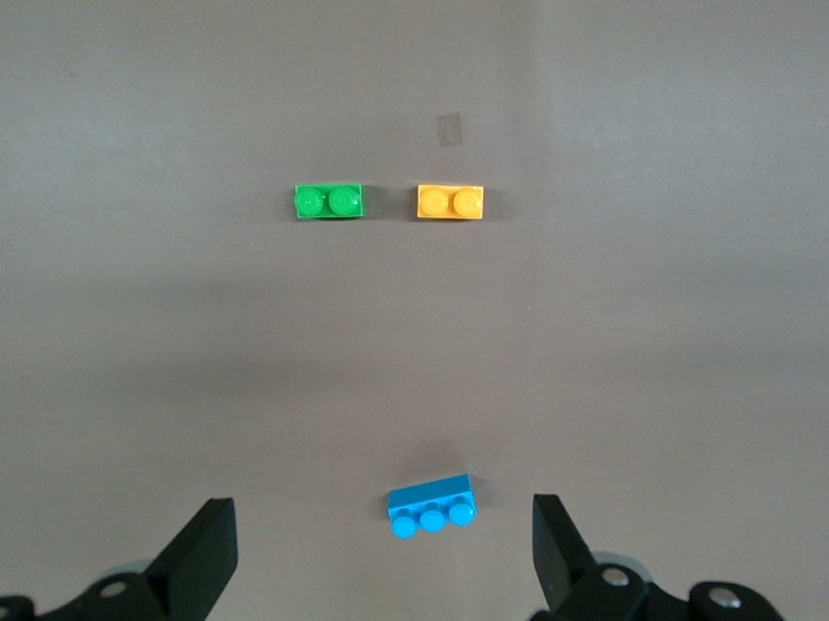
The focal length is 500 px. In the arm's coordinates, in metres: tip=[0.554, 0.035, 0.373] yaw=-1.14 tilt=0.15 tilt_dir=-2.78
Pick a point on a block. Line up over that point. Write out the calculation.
Block: pixel (428, 505)
Where the gripper would land: (412, 292)
Error right in the image ~ 0.013 m
Error up in the image ~ -0.228 m
Image right, in the arm's axes = (cos(yaw), sin(yaw)) = (cos(-1.14), sin(-1.14)) = (0.418, -0.909)
Image up, in the arm's axes = (-sin(yaw), cos(yaw)) = (0.909, 0.418)
Move = error right * image right + error up * image up = 0.013 * (0.418, -0.909) + (-0.228) * (0.909, 0.418) = (-0.202, -0.107) m
New position = tip + move = (0.554, 0.035) + (-0.202, -0.107) = (0.352, -0.072) m
Distance to move = sqrt((-0.202)**2 + (-0.107)**2) = 0.229 m
Lined up before the move (within 0.02 m)? 0.229 >= 0.02, so no
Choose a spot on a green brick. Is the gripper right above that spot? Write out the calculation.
Green brick: pixel (315, 201)
Where the gripper would land: (412, 292)
Error right in the image ~ -0.088 m
Error up in the image ~ 0.096 m
Image right, in the arm's axes = (cos(yaw), sin(yaw)) = (cos(-1.14), sin(-1.14)) = (0.418, -0.909)
Image up, in the arm's axes = (-sin(yaw), cos(yaw)) = (0.909, 0.418)
Move = error right * image right + error up * image up = -0.088 * (0.418, -0.909) + 0.096 * (0.909, 0.418) = (0.050, 0.120) m
New position = tip + move = (0.554, 0.035) + (0.050, 0.120) = (0.604, 0.155) m
Distance to move = sqrt(0.050**2 + 0.120**2) = 0.130 m
Lined up (within 0.02 m)? 0.130 >= 0.02, so no
